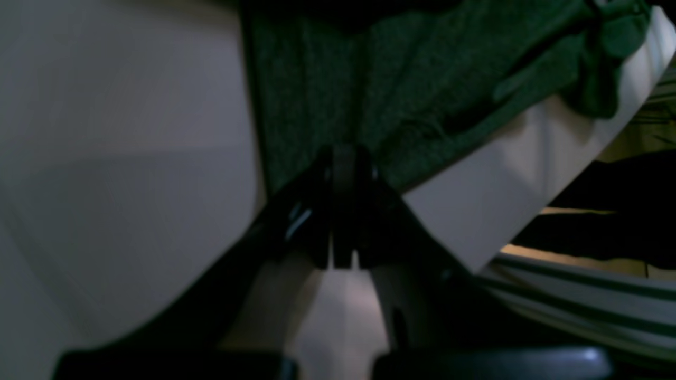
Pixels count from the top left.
(1) i need the depth for the spot at [526, 294]
A. 11.9cm B. 23.3cm C. 6.1cm
Solution: B
(2) i need the depth for the spot at [623, 301]
A. 9.0cm B. 4.1cm C. 19.7cm D. 43.2cm
Solution: C
(3) i need the depth for the spot at [603, 294]
A. 11.8cm B. 20.7cm
Solution: B
(4) i need the depth for the spot at [551, 309]
A. 54.5cm B. 21.4cm C. 34.1cm D. 13.4cm
Solution: B
(5) i need the depth for the spot at [638, 338]
A. 9.8cm B. 5.5cm C. 17.5cm D. 31.2cm
Solution: C
(6) i need the depth for the spot at [526, 282]
A. 107.0cm B. 65.2cm C. 24.3cm D. 39.8cm
Solution: C
(7) What's the camera depth reading for the spot at [660, 359]?
A. 128.7cm B. 64.4cm C. 16.1cm D. 32.2cm
Solution: C
(8) Distance between the spot at [623, 301] and the spot at [603, 294] please
Solution: 1.1cm
